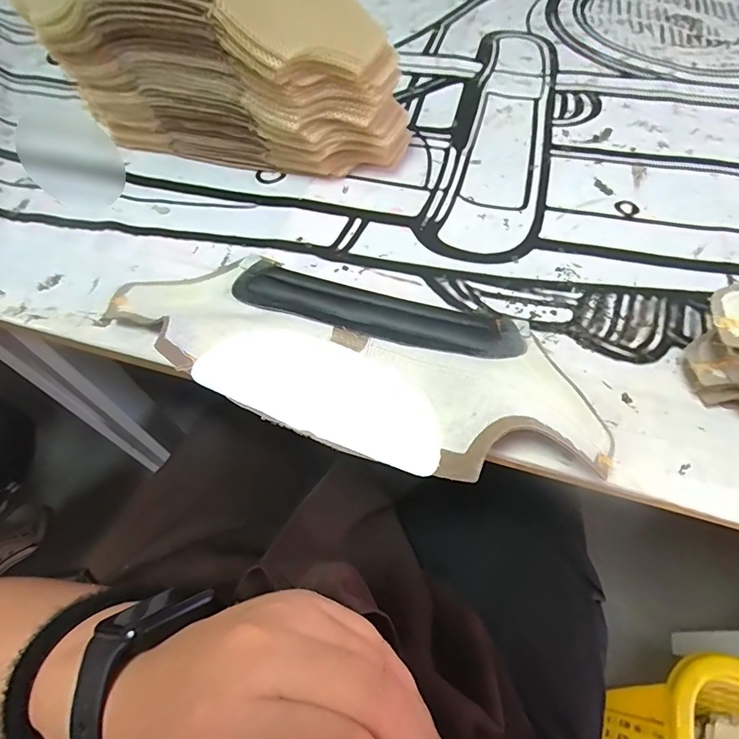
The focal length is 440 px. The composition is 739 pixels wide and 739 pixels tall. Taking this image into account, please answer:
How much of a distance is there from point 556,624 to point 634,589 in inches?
27.62

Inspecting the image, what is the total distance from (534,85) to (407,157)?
0.660ft

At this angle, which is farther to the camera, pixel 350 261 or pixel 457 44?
pixel 457 44

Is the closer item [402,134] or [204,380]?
[204,380]

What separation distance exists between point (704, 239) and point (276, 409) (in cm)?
39.0

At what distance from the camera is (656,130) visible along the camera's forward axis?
1.521 ft

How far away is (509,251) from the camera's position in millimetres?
388

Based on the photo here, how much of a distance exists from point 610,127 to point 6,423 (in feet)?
2.843

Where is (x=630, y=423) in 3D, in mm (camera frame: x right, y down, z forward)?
(175, 36, 297)

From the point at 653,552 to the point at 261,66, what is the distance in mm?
1107

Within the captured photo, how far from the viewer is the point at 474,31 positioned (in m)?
0.592

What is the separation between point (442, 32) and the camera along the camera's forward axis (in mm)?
589

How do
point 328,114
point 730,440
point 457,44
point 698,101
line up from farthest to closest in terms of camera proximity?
1. point 457,44
2. point 698,101
3. point 328,114
4. point 730,440

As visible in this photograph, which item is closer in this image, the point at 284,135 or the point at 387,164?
the point at 284,135

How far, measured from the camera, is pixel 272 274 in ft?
1.223

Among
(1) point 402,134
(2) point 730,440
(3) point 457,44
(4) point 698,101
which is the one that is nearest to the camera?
(2) point 730,440

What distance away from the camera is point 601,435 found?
0.891ft

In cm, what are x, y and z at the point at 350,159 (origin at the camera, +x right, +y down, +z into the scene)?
(-1.8, -20.5, 43.3)

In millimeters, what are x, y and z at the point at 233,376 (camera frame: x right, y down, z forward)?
(-93, 5, 304)

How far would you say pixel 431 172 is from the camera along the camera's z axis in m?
0.448

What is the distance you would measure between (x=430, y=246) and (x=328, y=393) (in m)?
0.173

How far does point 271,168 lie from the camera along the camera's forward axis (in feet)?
1.492

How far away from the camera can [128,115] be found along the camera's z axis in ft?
1.495
